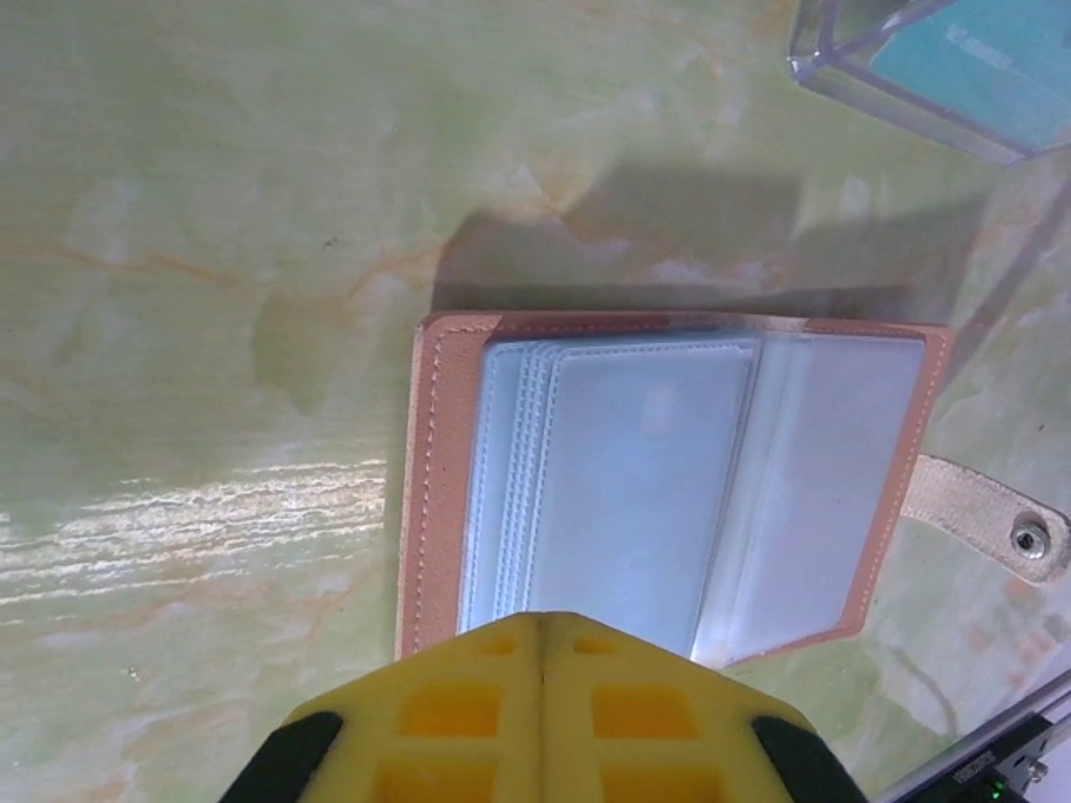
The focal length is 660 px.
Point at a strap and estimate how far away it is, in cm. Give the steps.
Pixel: (968, 506)
Opposite edges: (975, 548), (1005, 488)
Size in pixels = √((1005 − 975)² + (548 − 488)²) = 67 px
Real size ≈ 2.0 cm
Depth = focal length × real size / size in pixels = 660 × 2.0 / 67 = 19.7 cm
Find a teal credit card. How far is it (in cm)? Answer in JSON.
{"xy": [988, 59], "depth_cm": 15.0}
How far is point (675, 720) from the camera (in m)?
0.070
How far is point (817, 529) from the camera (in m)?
0.185
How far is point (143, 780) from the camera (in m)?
0.120
